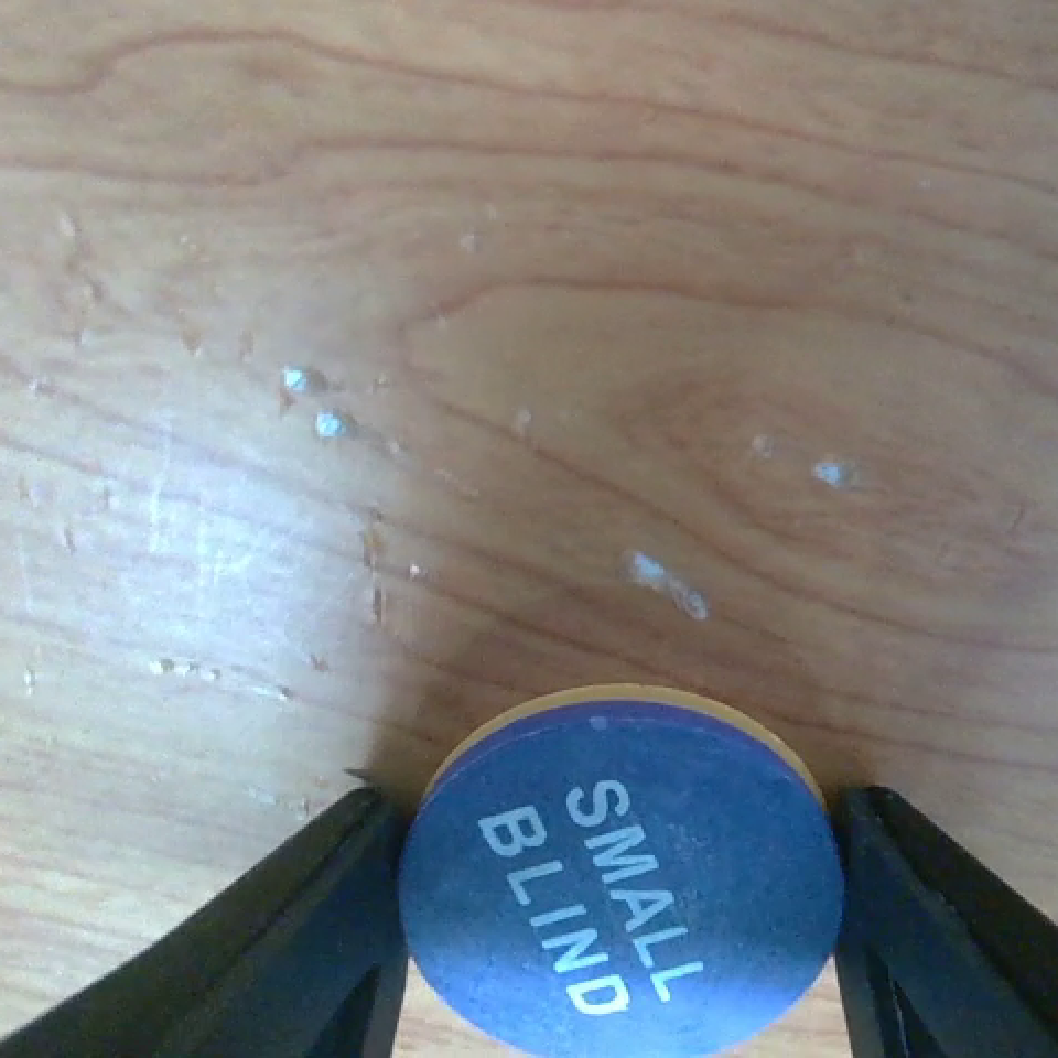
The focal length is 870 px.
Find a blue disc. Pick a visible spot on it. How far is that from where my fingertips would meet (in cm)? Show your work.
Where the fingertips would meet: pixel (621, 833), depth ~ 9.5 cm
Blue disc: pixel (622, 887), depth ~ 8.4 cm
Ahead = object depth - fingertip depth = 8.4 - 9.5 = -1.1 cm
Right of the fingertips ~ 0.0 cm
Down from the fingertips ~ 0.1 cm
Straight-line distance = sqrt(ahead**2 + right**2 + down**2) = sqrt((-1.1)**2 + 0.0**2 + 0.1**2) = 1.1 cm
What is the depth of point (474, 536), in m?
0.083
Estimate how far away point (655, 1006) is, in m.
0.087
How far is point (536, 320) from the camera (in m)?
0.076
